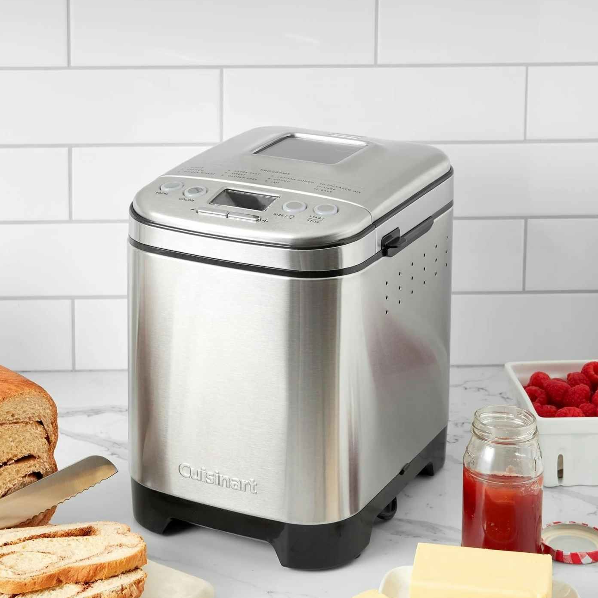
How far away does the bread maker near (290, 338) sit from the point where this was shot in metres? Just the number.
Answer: 1.39
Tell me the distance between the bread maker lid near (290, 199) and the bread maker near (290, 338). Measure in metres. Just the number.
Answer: 0.11
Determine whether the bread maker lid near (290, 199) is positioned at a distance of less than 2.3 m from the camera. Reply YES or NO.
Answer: YES
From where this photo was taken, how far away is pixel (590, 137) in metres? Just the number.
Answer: 1.81
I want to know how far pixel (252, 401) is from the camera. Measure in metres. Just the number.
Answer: 1.42
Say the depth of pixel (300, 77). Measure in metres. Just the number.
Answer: 1.80
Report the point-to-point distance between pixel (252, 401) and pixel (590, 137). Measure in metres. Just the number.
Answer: 0.58
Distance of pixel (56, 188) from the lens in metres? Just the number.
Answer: 1.83
